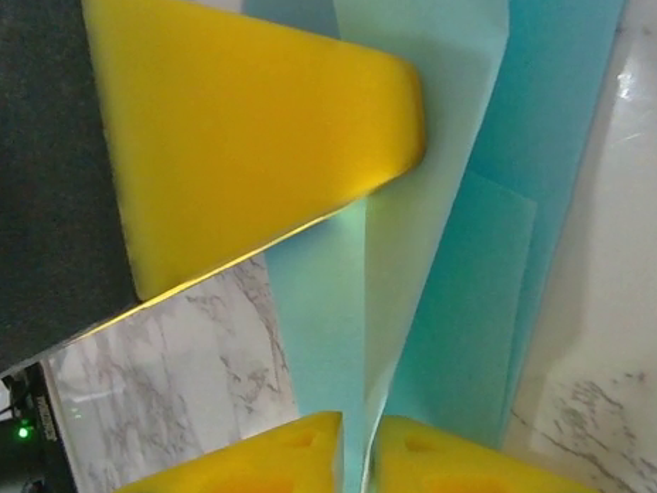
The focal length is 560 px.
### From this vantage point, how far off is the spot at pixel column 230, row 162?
6.1 centimetres

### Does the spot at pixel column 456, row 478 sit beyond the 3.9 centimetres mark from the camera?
yes

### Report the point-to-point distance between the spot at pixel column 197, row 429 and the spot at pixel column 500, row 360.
13.0 centimetres

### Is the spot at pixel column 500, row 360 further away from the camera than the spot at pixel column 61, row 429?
no

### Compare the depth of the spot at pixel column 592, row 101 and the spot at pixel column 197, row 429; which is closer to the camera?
the spot at pixel column 592, row 101

